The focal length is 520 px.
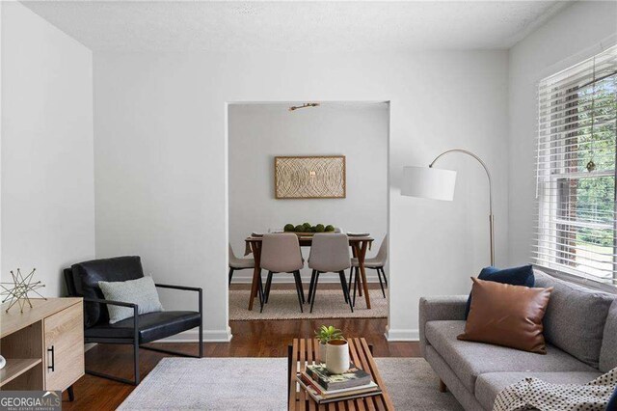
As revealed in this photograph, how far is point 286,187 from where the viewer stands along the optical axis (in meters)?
7.50

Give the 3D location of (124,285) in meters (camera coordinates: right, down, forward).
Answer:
(-1.38, 0.60, 3.87)

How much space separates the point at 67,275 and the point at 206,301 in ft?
3.91

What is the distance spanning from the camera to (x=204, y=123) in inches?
177

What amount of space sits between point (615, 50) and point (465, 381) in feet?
6.69

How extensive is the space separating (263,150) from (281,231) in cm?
123

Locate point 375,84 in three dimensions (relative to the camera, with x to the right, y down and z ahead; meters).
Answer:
(0.59, -1.06, 4.51)

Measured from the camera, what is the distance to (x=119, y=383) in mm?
3576

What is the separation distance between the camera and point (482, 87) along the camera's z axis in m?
4.50

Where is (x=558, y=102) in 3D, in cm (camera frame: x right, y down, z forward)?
(179, -74, 370)

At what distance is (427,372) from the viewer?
3744mm

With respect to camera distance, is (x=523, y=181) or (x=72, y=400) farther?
(x=523, y=181)

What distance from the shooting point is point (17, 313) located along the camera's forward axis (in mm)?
2879

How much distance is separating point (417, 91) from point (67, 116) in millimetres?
2886

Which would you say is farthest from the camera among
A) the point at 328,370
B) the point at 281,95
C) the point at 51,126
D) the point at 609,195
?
the point at 281,95

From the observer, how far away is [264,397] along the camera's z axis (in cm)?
329

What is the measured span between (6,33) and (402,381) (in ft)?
11.2

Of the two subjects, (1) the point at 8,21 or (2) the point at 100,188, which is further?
(2) the point at 100,188

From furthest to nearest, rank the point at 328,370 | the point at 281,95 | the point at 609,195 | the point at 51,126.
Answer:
the point at 281,95, the point at 51,126, the point at 609,195, the point at 328,370

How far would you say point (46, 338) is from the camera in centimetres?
284

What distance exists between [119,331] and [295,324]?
2.04 meters

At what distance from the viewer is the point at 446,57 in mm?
4508

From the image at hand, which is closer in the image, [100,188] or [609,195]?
[609,195]
